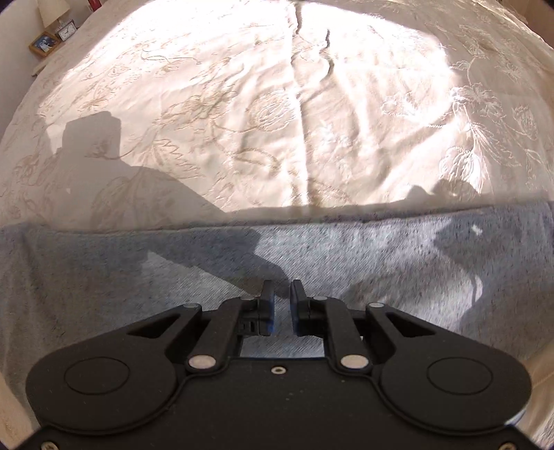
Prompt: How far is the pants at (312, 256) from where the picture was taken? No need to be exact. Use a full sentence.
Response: The camera sees the pants at (312, 256) at a depth of 18 centimetres.

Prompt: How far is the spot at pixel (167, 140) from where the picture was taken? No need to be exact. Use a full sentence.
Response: The camera sees the spot at pixel (167, 140) at a depth of 23 centimetres.

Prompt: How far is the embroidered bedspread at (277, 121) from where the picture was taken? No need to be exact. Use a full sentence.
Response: The camera sees the embroidered bedspread at (277, 121) at a depth of 22 centimetres.

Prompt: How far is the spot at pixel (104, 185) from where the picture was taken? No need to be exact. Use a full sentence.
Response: The camera sees the spot at pixel (104, 185) at a depth of 22 centimetres.

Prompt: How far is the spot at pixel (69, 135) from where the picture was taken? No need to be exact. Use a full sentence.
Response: The camera sees the spot at pixel (69, 135) at a depth of 27 centimetres.

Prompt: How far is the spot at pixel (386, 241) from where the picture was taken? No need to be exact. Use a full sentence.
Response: The camera sees the spot at pixel (386, 241) at a depth of 18 centimetres.

